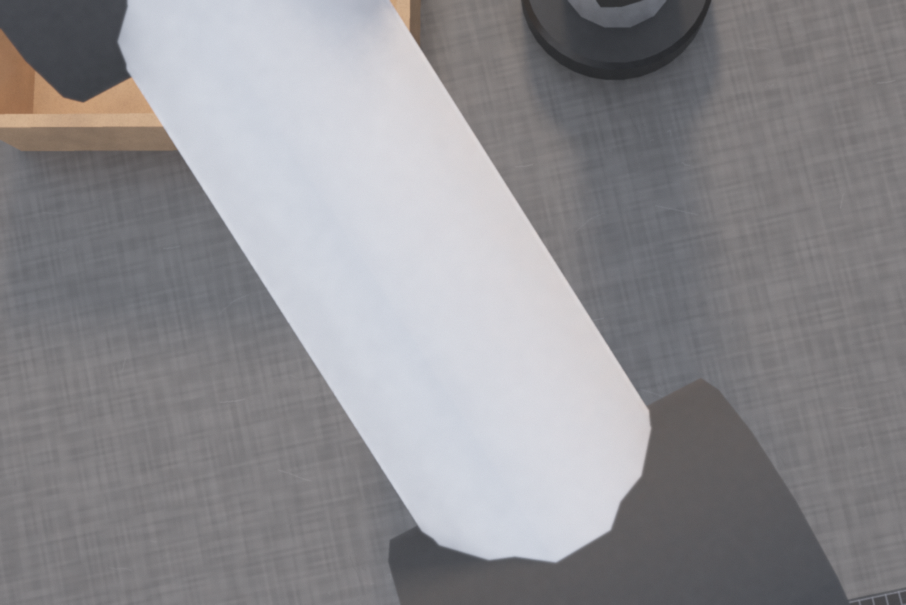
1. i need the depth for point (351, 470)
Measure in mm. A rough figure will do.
~887 mm
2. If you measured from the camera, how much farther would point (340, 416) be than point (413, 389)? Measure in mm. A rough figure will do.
~606 mm
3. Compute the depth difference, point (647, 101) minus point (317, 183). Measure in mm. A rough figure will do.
~617 mm
